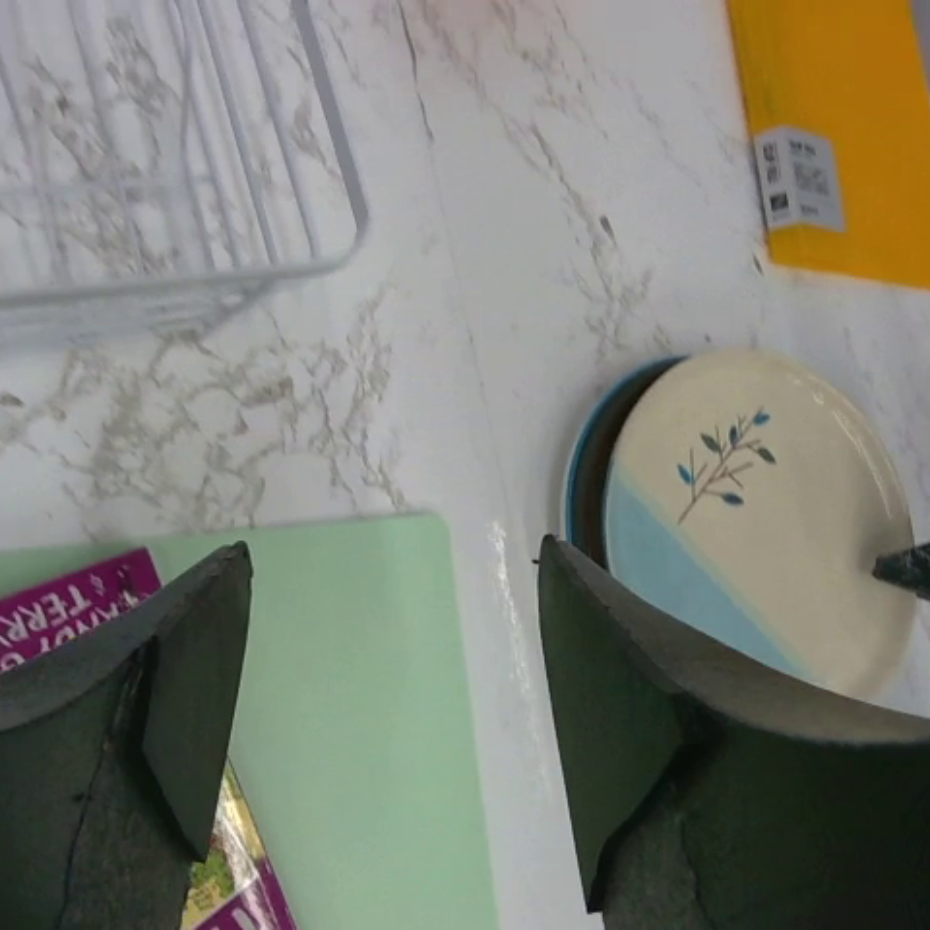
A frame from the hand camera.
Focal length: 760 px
If I add a logo on one half, which half keeps it off the part of the cream-edged plate located at x=758, y=502, right or left? left
In the camera view, which side of the purple book located at x=4, y=634, left or right, faces away from the gripper? left
